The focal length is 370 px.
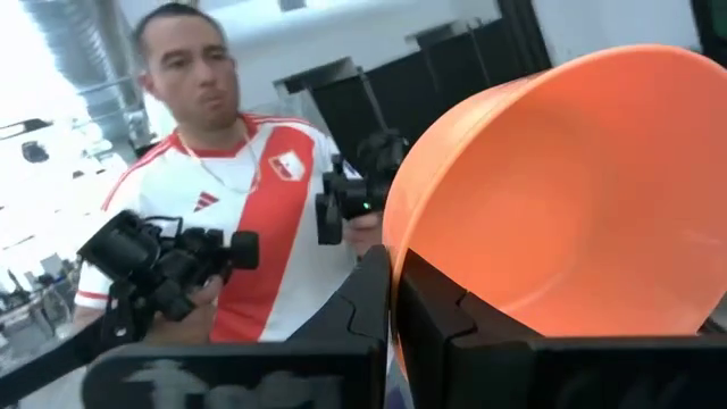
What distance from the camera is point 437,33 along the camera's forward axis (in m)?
4.26

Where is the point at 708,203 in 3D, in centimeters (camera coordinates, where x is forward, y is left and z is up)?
(12.7, -12.1, -0.1)

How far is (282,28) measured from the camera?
3697 mm

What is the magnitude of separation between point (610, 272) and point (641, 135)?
2.20 inches

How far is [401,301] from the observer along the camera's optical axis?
0.09m

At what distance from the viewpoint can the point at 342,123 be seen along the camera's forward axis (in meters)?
2.60

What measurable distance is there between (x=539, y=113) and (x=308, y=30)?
4091 mm

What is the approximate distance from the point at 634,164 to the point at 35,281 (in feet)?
16.06

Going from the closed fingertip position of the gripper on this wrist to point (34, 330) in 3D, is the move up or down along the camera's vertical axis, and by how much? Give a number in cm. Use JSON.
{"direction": "down", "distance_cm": 123.5}

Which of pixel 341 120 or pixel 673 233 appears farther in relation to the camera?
pixel 341 120

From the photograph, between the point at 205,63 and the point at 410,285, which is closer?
the point at 410,285

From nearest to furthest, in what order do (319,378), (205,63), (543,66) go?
(319,378) < (543,66) < (205,63)

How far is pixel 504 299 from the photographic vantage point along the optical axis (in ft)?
0.51

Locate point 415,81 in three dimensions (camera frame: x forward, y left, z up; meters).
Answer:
(2.859, -0.424, 0.941)

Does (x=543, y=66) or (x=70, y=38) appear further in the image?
(x=70, y=38)

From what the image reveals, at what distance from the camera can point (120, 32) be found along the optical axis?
3233 millimetres

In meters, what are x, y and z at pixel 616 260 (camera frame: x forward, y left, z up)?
(0.147, -0.103, -0.024)

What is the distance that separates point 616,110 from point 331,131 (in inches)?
97.77

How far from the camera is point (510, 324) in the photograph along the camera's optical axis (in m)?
0.06

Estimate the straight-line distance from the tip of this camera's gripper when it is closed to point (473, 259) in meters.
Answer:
0.06

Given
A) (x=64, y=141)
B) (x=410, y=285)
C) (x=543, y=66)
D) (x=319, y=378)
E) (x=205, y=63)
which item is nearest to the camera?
(x=319, y=378)

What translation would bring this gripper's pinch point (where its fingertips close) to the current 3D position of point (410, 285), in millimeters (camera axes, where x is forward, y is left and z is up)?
(-29, 0, 0)

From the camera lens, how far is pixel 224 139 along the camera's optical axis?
727 mm

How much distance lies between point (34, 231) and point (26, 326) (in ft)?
3.05

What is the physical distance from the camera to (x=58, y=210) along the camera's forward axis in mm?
3737

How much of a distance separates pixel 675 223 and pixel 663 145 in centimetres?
3.1

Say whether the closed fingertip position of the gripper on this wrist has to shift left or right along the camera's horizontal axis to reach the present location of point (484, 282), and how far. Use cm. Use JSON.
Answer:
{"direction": "right", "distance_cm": 4.1}
